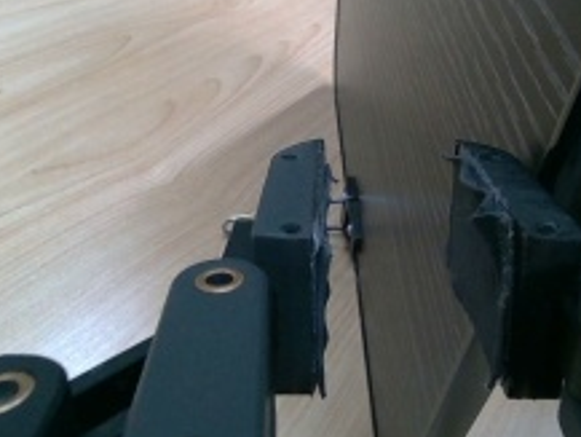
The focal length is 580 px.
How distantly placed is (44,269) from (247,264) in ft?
0.715

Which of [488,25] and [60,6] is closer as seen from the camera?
[488,25]

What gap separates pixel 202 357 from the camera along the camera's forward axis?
6.3 cm

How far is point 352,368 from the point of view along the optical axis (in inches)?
11.31

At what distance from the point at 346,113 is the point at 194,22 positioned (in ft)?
0.484

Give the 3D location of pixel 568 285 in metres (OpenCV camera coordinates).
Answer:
(0.038, 0.009, 0.077)

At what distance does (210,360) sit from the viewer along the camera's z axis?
0.062 metres

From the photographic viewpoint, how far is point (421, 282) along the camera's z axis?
0.606ft

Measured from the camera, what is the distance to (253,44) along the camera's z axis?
0.430m

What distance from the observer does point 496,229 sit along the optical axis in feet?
0.271

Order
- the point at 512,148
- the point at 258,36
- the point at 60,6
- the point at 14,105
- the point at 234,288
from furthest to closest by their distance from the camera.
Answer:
1. the point at 258,36
2. the point at 60,6
3. the point at 14,105
4. the point at 512,148
5. the point at 234,288

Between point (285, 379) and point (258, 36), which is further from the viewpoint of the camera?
point (258, 36)

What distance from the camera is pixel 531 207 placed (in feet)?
0.267

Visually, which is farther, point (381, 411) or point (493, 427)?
point (493, 427)

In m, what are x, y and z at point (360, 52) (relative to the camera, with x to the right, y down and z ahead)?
(0.038, -0.091, 0.311)

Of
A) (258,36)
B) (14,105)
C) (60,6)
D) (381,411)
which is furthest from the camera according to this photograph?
(258,36)

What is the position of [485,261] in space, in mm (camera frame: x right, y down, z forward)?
(30, 7, 88)

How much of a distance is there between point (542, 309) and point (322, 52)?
15.80 inches

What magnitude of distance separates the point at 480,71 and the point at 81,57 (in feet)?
0.984

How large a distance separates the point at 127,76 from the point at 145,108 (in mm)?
30

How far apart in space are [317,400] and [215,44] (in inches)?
10.29

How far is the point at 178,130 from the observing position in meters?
0.350

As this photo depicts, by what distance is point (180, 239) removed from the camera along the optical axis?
0.302 m
